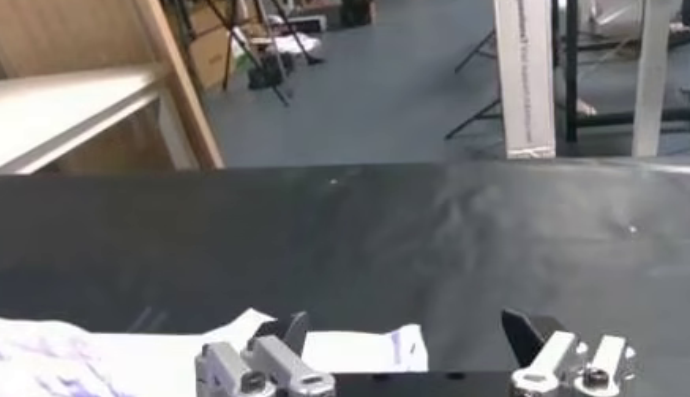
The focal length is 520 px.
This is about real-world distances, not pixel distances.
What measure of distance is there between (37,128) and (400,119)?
6.511ft

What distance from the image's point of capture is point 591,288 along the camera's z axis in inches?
13.32

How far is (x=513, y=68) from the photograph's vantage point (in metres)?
1.123

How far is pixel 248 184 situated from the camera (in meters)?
0.582

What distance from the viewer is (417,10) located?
16.452ft

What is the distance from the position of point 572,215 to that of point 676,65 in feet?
9.043

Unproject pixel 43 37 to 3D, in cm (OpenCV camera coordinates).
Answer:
(-89.2, -47.8, 160.1)

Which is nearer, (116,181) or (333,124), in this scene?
(116,181)

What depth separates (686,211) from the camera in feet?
1.258

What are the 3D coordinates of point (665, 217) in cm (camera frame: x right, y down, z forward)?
(24.7, 1.5, 38.2)

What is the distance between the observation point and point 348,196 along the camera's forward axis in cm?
51.3

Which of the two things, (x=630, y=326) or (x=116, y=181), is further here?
(x=116, y=181)

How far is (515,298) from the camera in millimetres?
347

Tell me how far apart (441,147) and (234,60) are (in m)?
2.500

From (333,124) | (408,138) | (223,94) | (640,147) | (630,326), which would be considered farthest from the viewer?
(223,94)

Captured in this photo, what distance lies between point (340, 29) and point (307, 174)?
468.2 cm

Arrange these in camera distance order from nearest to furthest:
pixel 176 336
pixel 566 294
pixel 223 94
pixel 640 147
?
1. pixel 566 294
2. pixel 176 336
3. pixel 640 147
4. pixel 223 94

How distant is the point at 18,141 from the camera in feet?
3.178

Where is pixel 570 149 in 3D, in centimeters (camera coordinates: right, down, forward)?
(94.1, -20.4, 210.0)

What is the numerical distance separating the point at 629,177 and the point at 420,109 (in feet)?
8.062

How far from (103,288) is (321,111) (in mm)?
2751

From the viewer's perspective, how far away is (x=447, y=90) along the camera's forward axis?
3.003 metres

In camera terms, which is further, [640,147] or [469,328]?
[640,147]
